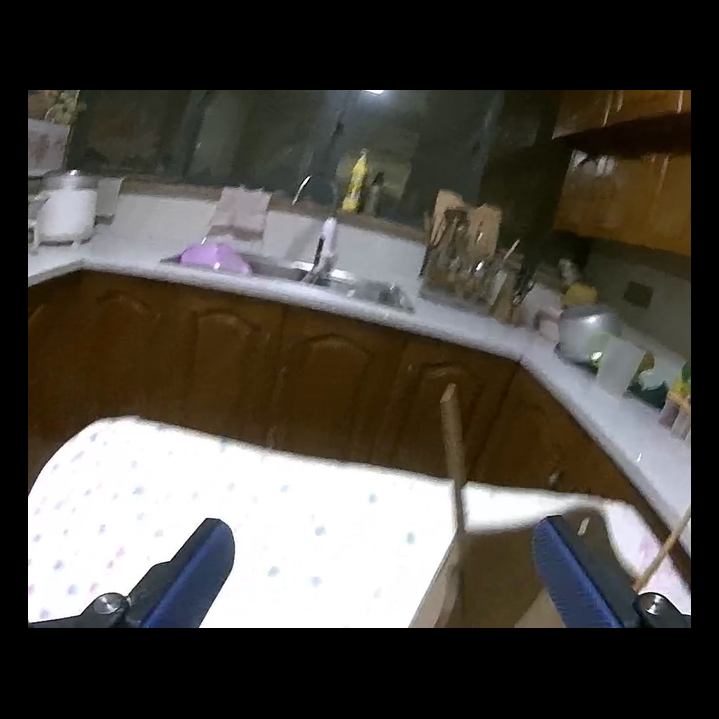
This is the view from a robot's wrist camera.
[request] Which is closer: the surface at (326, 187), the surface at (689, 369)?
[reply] The surface at (689, 369)
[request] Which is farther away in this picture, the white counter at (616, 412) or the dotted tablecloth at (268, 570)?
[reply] The white counter
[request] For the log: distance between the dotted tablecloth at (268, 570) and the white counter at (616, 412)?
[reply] About 35.9 inches
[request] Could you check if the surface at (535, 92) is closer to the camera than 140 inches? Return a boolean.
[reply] True
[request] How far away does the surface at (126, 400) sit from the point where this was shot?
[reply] About 47.7 inches
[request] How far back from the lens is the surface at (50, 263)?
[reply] About 37.0 inches
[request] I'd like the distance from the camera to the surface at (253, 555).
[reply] About 12.7 inches
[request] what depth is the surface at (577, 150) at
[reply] About 57.5 inches
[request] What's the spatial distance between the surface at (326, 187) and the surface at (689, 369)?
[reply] About 58.9 inches
